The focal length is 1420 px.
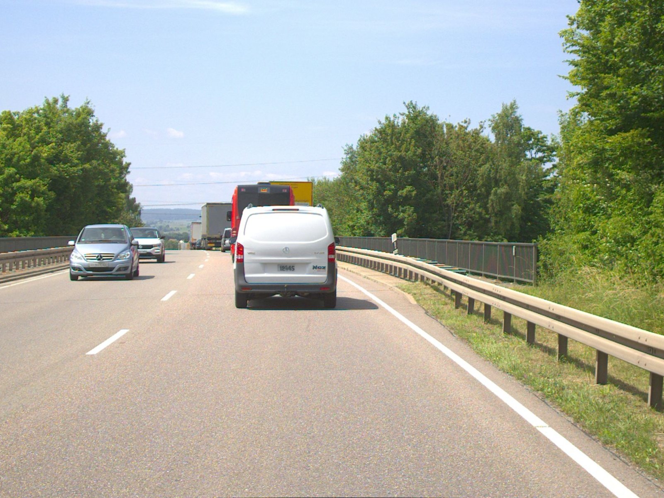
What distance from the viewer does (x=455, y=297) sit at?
28.1 metres

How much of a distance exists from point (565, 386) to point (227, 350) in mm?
5420

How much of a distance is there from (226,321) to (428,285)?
1004 centimetres

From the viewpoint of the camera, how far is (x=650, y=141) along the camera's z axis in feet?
84.4

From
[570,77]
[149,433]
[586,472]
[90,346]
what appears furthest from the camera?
[570,77]

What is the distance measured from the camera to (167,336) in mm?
19366

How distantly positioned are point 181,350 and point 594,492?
945cm

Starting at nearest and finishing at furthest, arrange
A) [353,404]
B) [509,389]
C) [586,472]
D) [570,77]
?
[586,472], [353,404], [509,389], [570,77]

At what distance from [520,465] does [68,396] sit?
498 centimetres

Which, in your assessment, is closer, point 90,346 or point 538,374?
point 538,374

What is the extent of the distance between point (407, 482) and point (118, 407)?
397 cm

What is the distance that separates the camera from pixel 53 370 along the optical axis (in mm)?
14796

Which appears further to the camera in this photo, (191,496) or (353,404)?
(353,404)

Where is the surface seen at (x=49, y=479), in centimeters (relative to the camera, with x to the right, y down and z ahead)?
(-170, 138, 855)

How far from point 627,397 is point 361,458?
3.65m

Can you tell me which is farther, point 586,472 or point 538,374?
point 538,374

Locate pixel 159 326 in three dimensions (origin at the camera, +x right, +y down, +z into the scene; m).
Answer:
(-2.56, 1.15, 21.15)

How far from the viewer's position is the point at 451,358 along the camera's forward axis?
16426 mm

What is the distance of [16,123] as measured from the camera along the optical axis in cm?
7850

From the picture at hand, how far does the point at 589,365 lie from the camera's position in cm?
1532

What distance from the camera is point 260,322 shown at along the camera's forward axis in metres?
22.1

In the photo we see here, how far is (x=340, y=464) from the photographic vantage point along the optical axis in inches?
360

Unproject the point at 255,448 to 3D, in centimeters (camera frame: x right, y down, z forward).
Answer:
(-52, 135, 966)
